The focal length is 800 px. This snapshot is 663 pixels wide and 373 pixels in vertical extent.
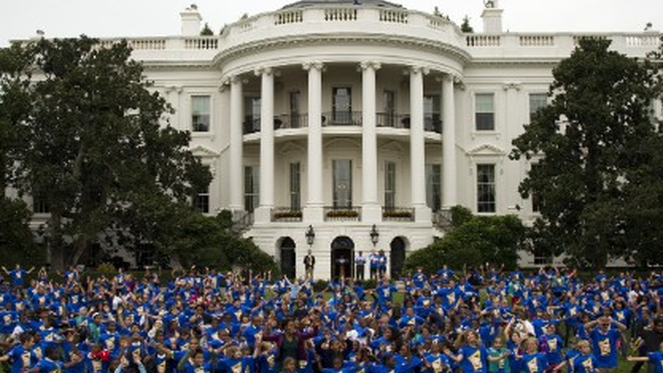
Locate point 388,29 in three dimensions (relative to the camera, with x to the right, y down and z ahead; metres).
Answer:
(2.83, -7.77, 39.65)

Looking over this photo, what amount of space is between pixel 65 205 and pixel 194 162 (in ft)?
20.6

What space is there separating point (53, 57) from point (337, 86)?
1442 centimetres

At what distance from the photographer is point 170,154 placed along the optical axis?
3794 centimetres

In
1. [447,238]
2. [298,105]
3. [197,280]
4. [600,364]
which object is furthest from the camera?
[298,105]

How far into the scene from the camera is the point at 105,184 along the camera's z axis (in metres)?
36.8

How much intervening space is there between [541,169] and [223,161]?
59.2 feet

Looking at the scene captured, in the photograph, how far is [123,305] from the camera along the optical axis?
19.1 metres

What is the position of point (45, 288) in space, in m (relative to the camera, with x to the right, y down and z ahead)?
(-7.97, 2.83, 22.43)

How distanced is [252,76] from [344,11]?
636cm

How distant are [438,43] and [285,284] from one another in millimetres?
19826

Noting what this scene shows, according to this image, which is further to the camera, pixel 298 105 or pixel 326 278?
pixel 298 105

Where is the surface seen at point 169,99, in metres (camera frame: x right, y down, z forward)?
(-9.18, -4.95, 45.58)

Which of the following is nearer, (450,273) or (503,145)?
(450,273)

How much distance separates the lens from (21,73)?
37447mm

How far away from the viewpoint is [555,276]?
26.2 metres

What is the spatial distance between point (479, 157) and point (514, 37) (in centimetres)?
719

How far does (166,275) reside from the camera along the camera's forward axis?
116 ft

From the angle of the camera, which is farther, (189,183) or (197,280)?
(189,183)

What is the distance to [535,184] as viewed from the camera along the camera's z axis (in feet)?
116

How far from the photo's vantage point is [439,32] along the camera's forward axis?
1635 inches

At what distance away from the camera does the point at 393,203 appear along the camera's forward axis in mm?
42836

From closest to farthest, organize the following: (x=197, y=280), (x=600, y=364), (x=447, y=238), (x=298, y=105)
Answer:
(x=600, y=364) → (x=197, y=280) → (x=447, y=238) → (x=298, y=105)
